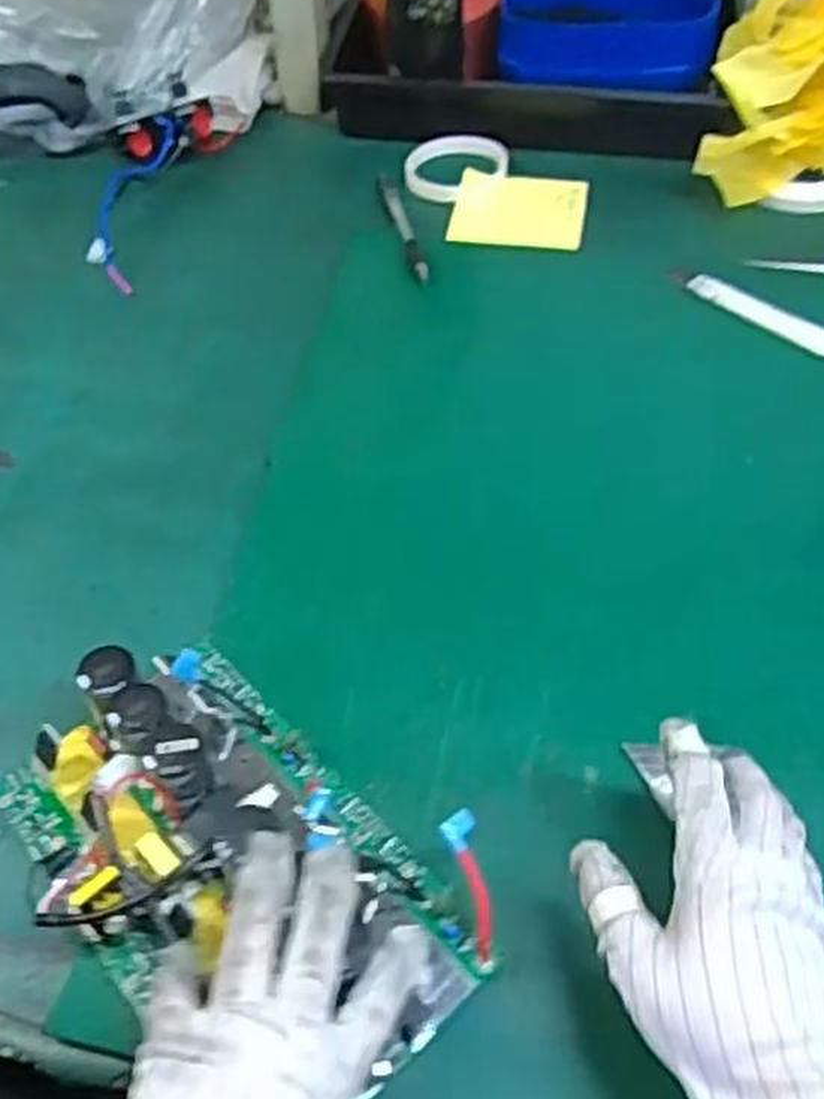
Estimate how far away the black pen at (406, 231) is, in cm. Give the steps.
Opposite edges: (381, 177), (425, 284)
Real size across the line of sight ≈ 9.5 cm
Apparent size = √((425 − 381)² + (284 − 177)²) = 116 px
Focal length ≈ 1000 px
Depth = focal length × real size ÷ apparent size = 1000 × 9.5 ÷ 116 = 81.9 cm
